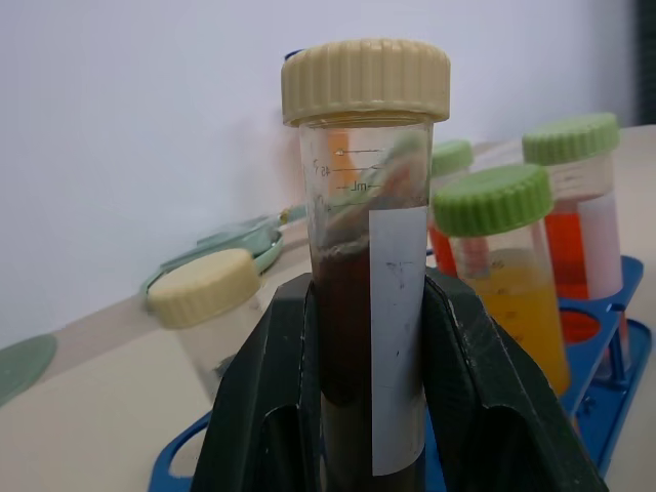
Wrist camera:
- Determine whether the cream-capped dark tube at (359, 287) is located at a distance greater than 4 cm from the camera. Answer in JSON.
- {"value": true}
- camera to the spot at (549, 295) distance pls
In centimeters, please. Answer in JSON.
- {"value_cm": 12.6}
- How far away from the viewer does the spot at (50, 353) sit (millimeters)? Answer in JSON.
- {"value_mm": 468}
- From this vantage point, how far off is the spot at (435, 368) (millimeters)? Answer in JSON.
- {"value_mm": 72}
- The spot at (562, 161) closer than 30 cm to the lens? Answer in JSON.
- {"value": true}
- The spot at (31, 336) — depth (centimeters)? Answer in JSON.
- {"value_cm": 53.8}
